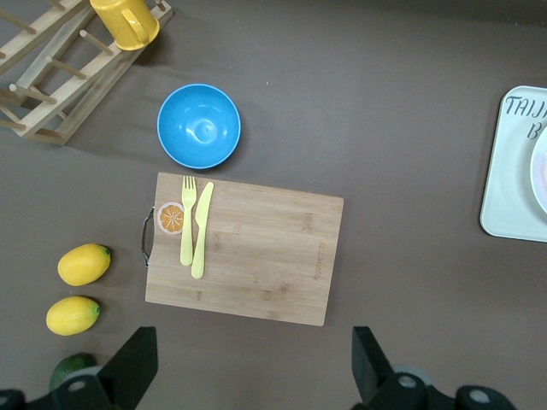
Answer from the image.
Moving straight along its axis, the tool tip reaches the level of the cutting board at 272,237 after 16.8 inches.
